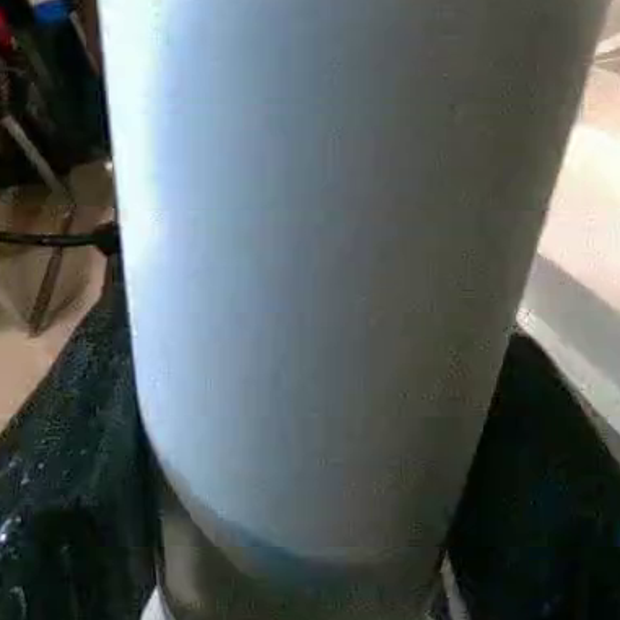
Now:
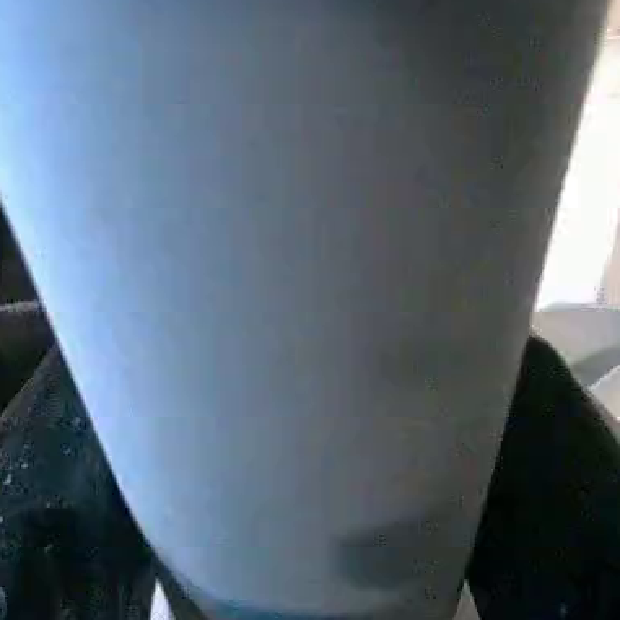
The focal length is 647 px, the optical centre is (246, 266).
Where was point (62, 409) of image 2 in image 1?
on the gripper
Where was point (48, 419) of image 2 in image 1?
on the gripper
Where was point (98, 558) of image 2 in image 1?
on the gripper
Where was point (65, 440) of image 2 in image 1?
on the gripper
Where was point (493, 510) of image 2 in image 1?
on the gripper
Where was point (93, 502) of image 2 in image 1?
on the gripper
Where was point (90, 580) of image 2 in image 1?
on the gripper
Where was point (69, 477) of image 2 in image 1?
on the gripper
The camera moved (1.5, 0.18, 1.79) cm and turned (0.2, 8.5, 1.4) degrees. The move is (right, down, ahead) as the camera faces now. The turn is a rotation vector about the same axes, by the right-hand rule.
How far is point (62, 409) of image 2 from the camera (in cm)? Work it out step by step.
Same point in image 1: it moves with the camera, so can't triangulate
Depth by eye ≈ 6.9 cm
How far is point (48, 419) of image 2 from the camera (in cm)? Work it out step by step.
Same point in image 1: it moves with the camera, so can't triangulate
Depth by eye ≈ 6.7 cm
